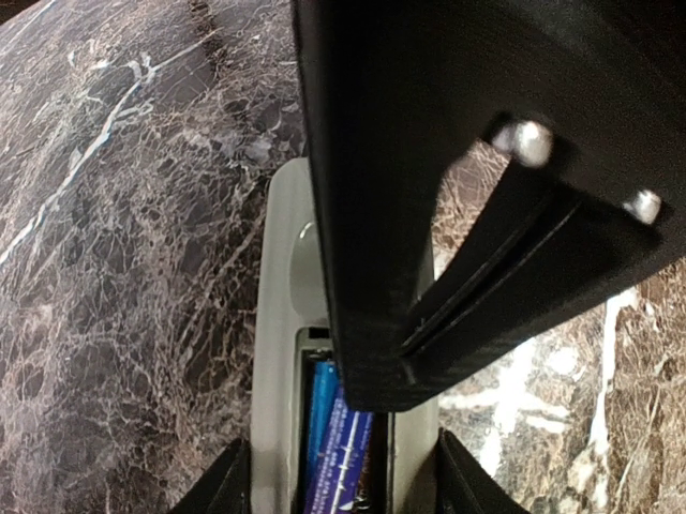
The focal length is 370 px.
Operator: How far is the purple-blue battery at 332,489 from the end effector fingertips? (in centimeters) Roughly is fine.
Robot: Roughly 2 cm.
